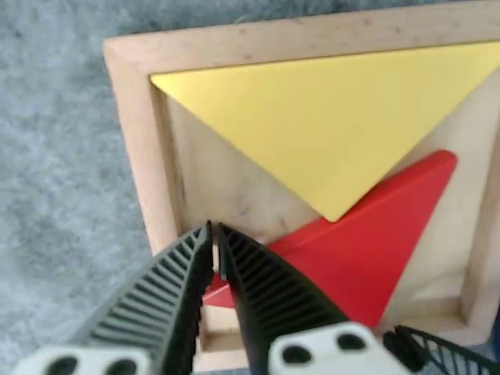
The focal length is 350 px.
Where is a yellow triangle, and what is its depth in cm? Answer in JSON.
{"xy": [329, 123], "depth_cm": 9.7}
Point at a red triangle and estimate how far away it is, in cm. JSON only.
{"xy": [355, 257], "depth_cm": 11.9}
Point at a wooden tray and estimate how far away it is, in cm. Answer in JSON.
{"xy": [193, 179], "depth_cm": 11.1}
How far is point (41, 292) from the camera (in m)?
0.13
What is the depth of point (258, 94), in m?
0.09
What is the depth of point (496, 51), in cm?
9.1
